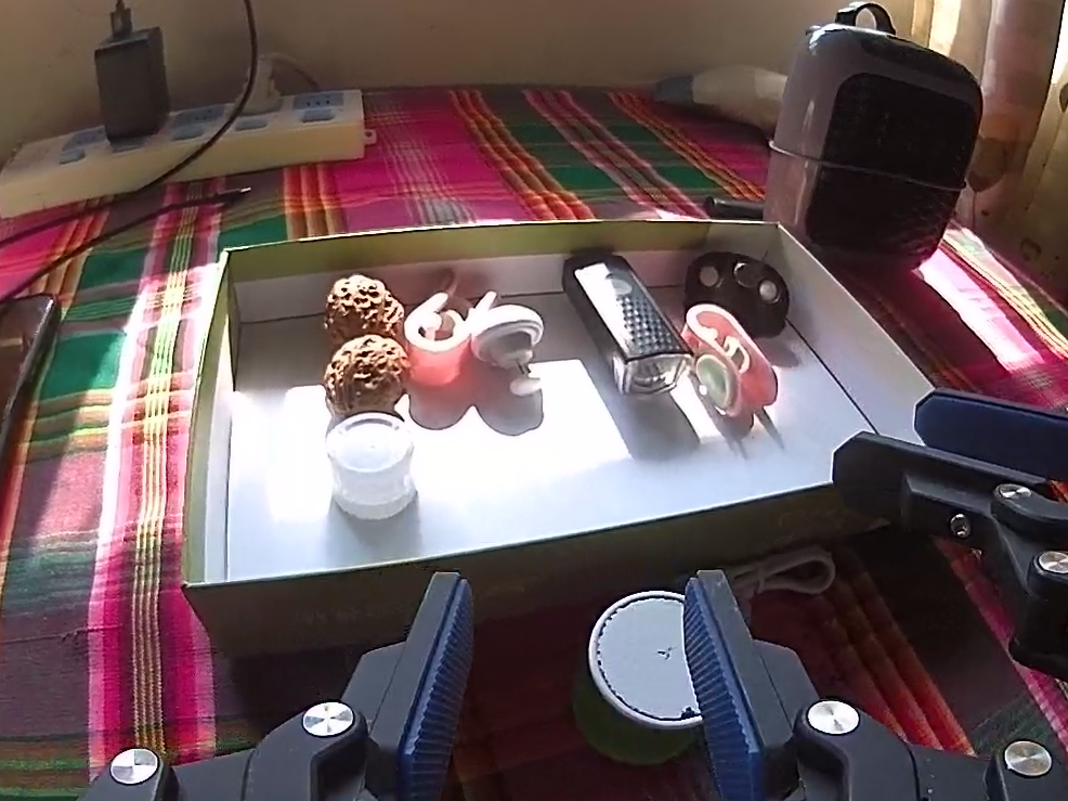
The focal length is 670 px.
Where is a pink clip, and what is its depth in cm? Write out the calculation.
Pixel: (737, 380)
Endpoints: (687, 316), (760, 410)
Size in pixels = sqrt((760 - 687)^2 + (410 - 316)^2) = 119 px
Real size ≈ 4.6 cm
Distance = focal length * real size / size in pixels = 670 * 4.6 / 119 = 25.9 cm
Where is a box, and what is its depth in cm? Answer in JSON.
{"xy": [591, 493], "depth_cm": 20.9}
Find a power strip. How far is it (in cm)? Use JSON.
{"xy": [321, 126], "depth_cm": 35.0}
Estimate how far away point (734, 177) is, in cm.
43.3
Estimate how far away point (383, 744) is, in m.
0.073
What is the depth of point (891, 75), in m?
0.270
